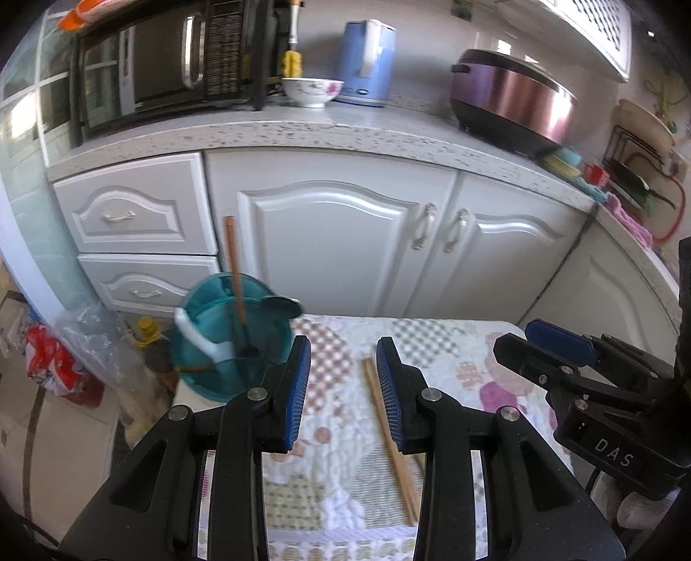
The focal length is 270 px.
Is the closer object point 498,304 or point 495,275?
point 495,275

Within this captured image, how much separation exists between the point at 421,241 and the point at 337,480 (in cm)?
44.1

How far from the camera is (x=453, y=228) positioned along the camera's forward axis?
0.497 metres

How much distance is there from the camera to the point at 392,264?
0.564m

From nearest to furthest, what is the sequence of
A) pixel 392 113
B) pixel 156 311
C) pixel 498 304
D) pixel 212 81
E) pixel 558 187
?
1. pixel 212 81
2. pixel 558 187
3. pixel 392 113
4. pixel 156 311
5. pixel 498 304

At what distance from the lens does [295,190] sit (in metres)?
0.436

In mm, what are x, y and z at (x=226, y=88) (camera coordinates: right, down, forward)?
(-211, -353, 356)

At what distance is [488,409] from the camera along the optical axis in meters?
0.313

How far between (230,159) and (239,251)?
200 mm

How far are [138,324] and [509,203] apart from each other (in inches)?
35.72

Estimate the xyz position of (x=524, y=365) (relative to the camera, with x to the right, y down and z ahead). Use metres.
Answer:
(0.095, 0.043, 0.110)

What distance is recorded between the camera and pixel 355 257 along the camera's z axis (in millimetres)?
545

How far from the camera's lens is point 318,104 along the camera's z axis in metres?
0.451

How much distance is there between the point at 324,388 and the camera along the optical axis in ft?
1.068

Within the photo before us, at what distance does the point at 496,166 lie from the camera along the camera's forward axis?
1.239 feet

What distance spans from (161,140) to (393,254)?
496 millimetres

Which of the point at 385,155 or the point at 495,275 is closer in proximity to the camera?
the point at 385,155

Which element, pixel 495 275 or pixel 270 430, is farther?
pixel 495 275

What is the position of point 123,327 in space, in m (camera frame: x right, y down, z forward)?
(-0.524, 0.109, 0.474)

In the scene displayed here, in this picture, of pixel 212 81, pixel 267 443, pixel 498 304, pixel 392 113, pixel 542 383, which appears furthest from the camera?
pixel 498 304

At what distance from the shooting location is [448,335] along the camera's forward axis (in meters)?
0.405

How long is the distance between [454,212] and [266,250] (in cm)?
38.2

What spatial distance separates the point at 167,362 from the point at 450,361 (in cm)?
68.0
